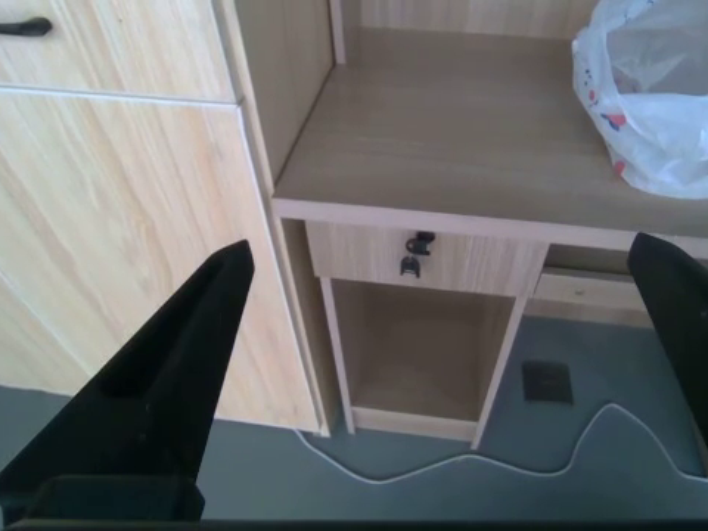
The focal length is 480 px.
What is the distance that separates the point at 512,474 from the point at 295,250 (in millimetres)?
672

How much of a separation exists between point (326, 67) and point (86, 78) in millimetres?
321

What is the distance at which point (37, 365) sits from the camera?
94.6cm

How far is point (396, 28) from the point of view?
2.596ft

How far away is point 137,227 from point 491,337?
56.0 centimetres

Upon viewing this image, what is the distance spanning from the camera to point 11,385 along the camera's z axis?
1.048 m

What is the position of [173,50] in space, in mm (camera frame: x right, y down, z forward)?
(-152, -183, 433)

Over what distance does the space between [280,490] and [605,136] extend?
0.840m

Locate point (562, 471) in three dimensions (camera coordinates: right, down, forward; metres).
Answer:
(0.423, 0.416, 0.947)

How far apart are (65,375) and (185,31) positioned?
78.1 centimetres

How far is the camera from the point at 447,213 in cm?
51.2

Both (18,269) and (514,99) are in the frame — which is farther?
(18,269)

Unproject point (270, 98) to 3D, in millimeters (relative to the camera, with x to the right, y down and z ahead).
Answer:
(-84, -172, 513)

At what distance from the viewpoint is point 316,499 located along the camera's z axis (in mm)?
945

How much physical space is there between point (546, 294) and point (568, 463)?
555 mm

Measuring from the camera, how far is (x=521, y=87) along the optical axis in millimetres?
669

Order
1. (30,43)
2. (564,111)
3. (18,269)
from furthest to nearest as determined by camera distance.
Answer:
1. (18,269)
2. (564,111)
3. (30,43)

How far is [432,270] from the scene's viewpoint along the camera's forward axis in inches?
23.14

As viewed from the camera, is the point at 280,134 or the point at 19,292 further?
the point at 19,292

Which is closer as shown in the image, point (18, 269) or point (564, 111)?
point (564, 111)

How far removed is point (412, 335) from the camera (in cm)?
103.6

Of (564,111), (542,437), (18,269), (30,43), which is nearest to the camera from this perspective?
(30,43)

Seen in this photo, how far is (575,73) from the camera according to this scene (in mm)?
527
